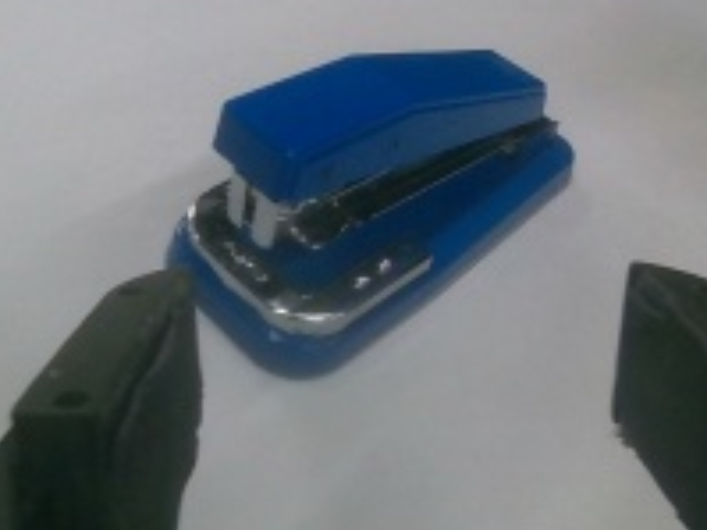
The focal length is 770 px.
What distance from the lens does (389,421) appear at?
185mm

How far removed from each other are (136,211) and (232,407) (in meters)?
0.069

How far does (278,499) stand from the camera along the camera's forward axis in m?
0.166

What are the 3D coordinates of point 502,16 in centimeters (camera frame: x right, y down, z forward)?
(6.4, -10.8, 33.7)

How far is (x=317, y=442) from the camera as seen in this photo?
17.7 centimetres

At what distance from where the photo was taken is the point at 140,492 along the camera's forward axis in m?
0.074

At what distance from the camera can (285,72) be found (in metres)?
0.277

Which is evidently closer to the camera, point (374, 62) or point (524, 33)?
point (374, 62)

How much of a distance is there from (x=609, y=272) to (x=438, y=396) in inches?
3.04

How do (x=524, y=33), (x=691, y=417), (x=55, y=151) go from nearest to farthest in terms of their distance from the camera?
(x=691, y=417), (x=55, y=151), (x=524, y=33)

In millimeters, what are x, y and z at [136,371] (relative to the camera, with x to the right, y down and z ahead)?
(-21, 10, 75)

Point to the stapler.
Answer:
[381,183]

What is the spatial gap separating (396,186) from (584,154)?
0.103m

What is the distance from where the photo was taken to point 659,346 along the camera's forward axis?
9.0 cm

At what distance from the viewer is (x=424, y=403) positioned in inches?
7.49

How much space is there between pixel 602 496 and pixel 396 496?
5.0 centimetres

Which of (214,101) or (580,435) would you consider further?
(214,101)

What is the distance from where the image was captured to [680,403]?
0.281ft
